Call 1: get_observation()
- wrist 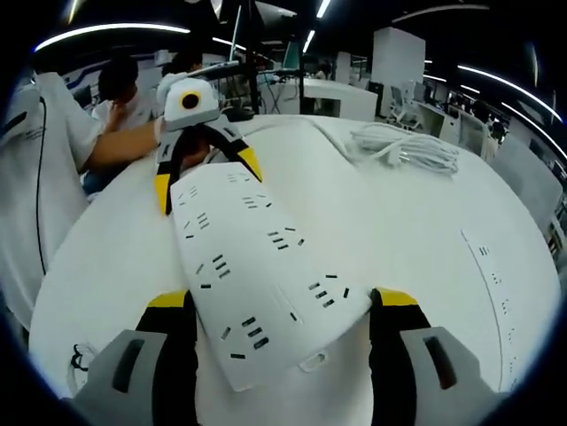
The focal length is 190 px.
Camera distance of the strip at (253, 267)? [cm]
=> 10.9 centimetres
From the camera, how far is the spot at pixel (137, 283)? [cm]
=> 12.2 centimetres
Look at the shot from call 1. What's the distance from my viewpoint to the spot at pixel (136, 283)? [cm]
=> 12.2 centimetres
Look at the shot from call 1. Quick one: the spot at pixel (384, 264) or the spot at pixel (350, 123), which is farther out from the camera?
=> the spot at pixel (350, 123)
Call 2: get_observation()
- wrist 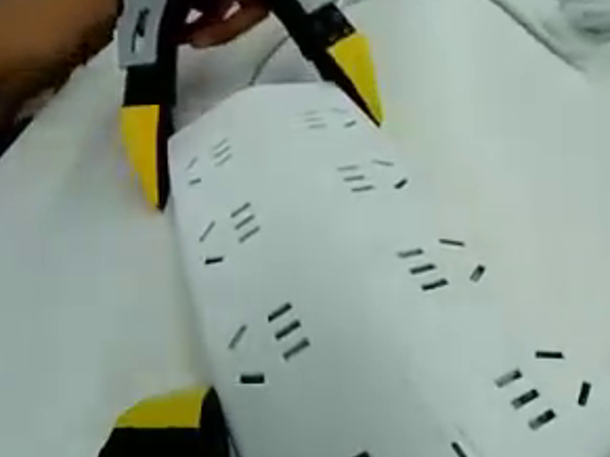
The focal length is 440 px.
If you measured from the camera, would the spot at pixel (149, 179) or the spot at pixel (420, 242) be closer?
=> the spot at pixel (420, 242)
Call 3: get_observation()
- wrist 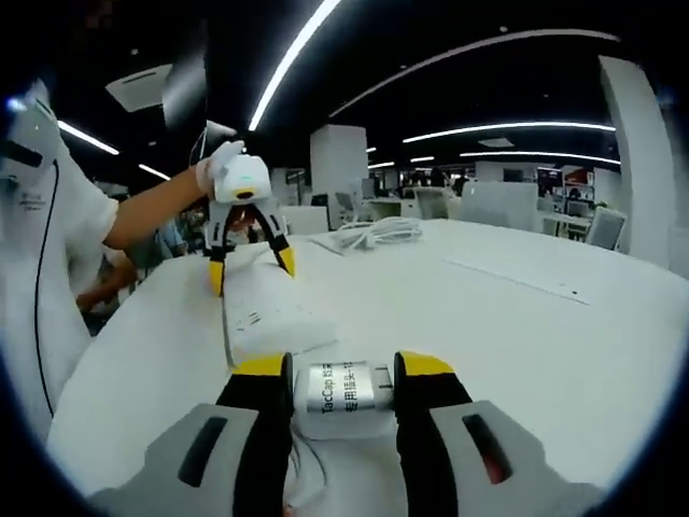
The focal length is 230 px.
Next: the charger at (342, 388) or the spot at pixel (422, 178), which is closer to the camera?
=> the charger at (342, 388)
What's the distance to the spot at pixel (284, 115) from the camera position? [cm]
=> 397.0 centimetres
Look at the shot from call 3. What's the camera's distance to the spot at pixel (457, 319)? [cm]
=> 20.6 centimetres
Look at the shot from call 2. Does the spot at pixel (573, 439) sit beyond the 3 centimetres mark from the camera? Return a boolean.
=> true
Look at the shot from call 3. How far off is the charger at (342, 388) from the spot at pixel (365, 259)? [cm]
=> 35.3 centimetres
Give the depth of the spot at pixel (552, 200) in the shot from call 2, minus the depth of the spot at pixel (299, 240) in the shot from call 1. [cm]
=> 3.3 centimetres
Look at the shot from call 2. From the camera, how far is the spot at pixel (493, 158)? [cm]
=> 18.6 centimetres
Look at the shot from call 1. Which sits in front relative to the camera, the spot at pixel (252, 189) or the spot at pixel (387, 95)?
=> the spot at pixel (252, 189)
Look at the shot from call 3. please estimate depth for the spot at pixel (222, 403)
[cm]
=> 6.2 centimetres
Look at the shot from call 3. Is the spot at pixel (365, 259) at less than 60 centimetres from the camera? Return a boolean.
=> true
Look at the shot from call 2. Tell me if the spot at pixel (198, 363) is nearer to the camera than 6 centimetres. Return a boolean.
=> false
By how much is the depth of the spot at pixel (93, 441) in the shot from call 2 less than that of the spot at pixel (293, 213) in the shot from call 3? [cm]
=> 203.1 centimetres
